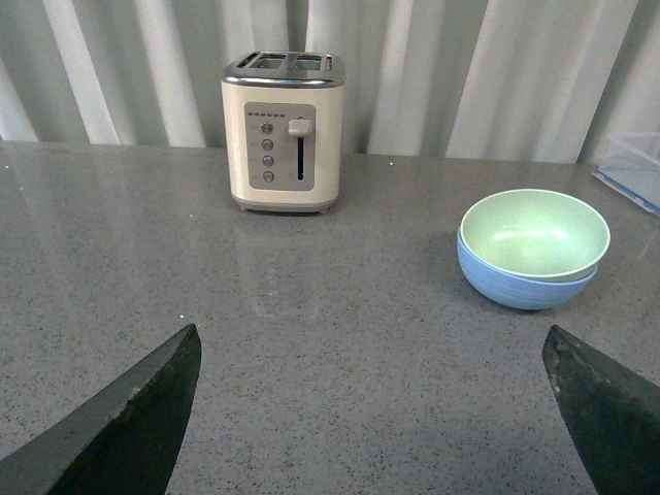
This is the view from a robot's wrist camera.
How far in front of the tool tip does the blue bowl seen at [521, 286] sit along the gripper's pointing direction, ignoring sideways offset in centimeters?
22.3 centimetres
I need to line up with the blue bowl seen at [521, 286]. How far sideways in centimeters?
right 16.2 centimetres
right of the claw: the green bowl seen at [533, 232]? Return a boolean.
true
